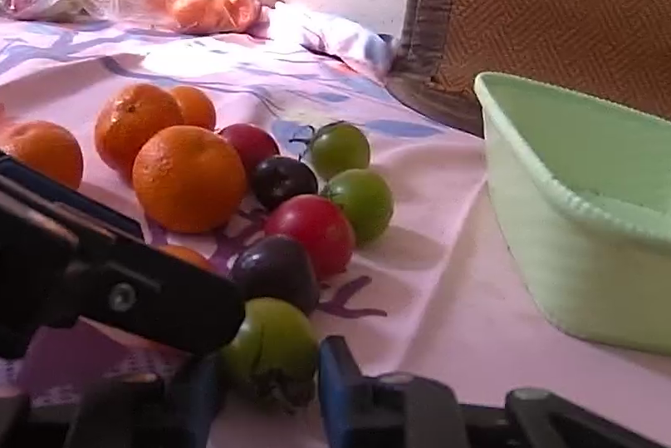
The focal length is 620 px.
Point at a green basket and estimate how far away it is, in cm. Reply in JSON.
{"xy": [645, 237], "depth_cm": 15.6}
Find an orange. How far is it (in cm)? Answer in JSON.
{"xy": [188, 180], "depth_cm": 21.3}
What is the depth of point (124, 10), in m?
0.456
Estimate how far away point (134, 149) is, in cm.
23.8
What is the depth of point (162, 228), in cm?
22.5
